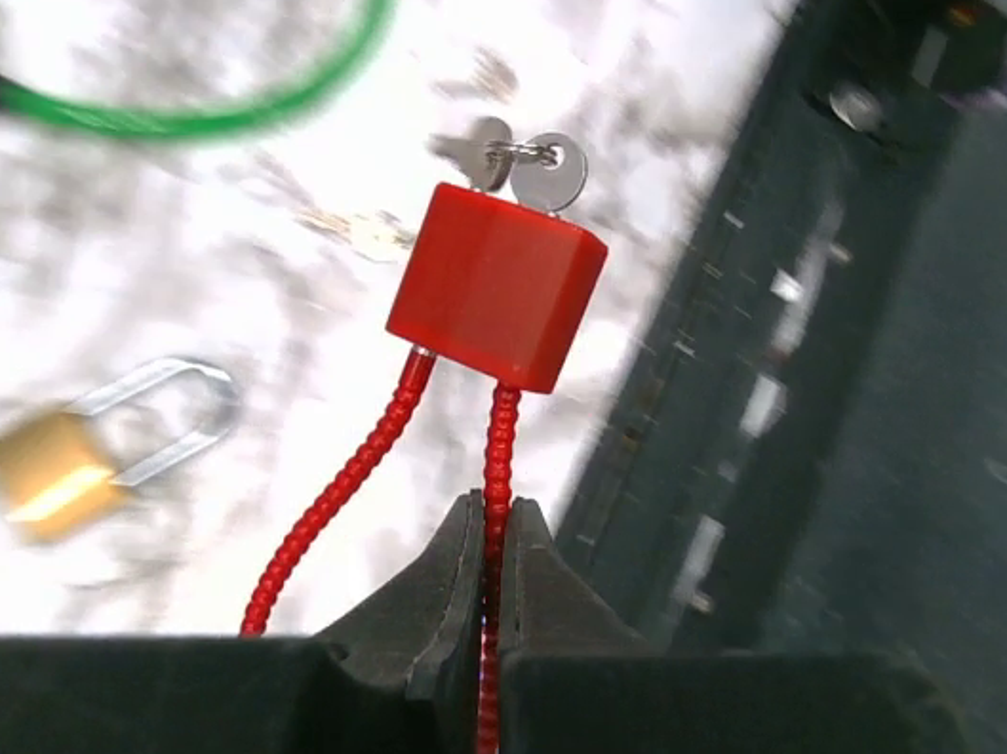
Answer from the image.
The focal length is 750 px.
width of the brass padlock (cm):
5.2
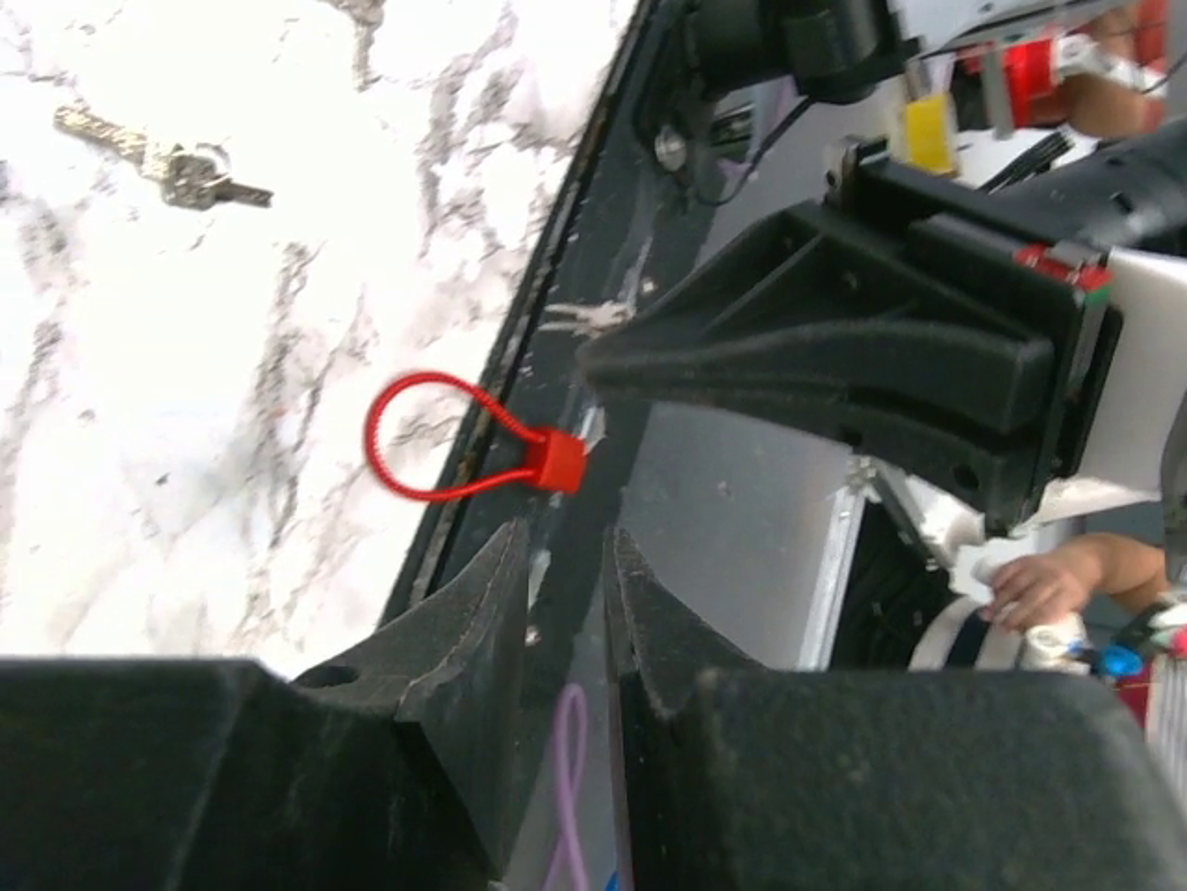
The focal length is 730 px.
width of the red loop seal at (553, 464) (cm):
5.5
